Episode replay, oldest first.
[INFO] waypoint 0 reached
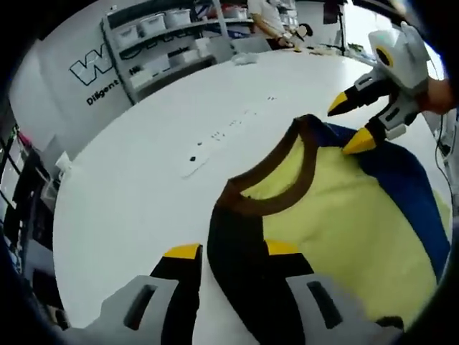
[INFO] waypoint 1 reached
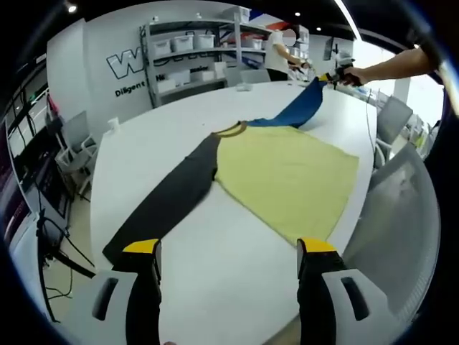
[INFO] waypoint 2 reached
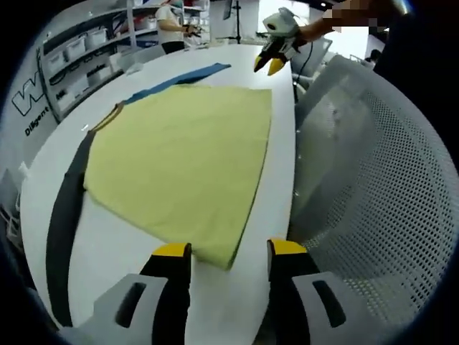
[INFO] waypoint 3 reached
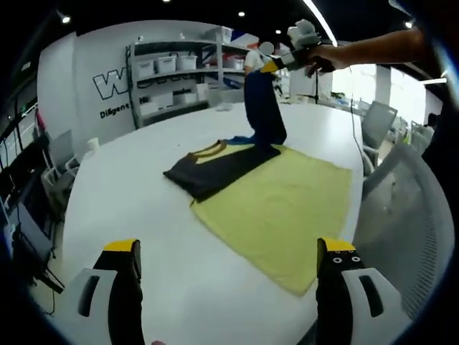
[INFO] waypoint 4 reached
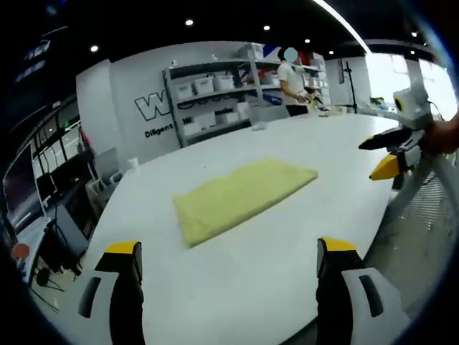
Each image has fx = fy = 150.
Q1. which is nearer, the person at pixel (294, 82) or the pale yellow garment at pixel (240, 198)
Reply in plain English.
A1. That's the pale yellow garment.

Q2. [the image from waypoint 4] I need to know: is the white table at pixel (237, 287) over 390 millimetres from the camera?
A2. no

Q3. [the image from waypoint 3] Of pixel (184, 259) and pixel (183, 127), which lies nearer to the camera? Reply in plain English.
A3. Should be pixel (184, 259).

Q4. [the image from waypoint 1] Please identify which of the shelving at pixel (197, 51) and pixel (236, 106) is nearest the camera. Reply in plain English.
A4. That's pixel (236, 106).

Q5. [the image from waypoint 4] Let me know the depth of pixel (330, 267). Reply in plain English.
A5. Its depth is about 58 millimetres.

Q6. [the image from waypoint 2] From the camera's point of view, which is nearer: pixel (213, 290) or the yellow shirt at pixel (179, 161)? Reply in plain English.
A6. It's pixel (213, 290).

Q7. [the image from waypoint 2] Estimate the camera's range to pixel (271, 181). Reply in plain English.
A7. Its depth is about 181 millimetres.

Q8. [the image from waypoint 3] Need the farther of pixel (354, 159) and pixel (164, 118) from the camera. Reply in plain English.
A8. The more distant is pixel (164, 118).

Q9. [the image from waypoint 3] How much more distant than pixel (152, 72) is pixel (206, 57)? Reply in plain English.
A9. Pixel (206, 57) is 971 millimetres farther back.

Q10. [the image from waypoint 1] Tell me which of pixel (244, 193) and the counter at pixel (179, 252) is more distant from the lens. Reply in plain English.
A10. Pixel (244, 193), it's more distant.

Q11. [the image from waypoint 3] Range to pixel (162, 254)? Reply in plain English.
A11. Somewhere near 189 millimetres.

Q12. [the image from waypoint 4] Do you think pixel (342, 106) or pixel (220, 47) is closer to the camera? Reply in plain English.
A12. pixel (342, 106)

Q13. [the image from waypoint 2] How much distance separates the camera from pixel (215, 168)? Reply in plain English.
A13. I'd say 192 millimetres.

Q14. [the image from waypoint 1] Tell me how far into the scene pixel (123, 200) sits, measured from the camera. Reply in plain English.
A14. Its depth is about 301 millimetres.

